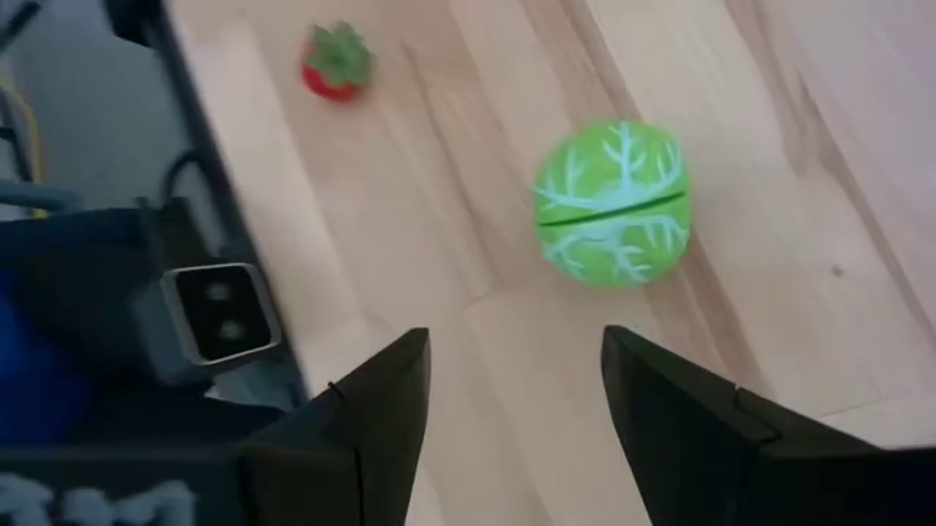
[request] If the bright green ball and the small red strawberry located at (337, 65) swapped places, which way would the bright green ball have to move across the image, left or right?
[A] right
[B] left
[reply] B
[request] Sweeping your eyes right to left across the picture, which one do you see second, the bright green ball or the small red strawberry located at (337, 65)?
[A] the bright green ball
[B] the small red strawberry
[reply] B
[request] If the robot must leave behind whichever item appears nearer the bottom of the photo, which of the bright green ball or the small red strawberry located at (337, 65) does it take?
[A] the bright green ball
[B] the small red strawberry
[reply] B
[request] If they were exactly equal in size, which would fill more of the frame: the small red strawberry located at (337, 65) or the bright green ball?
[A] the bright green ball
[B] the small red strawberry
[reply] A
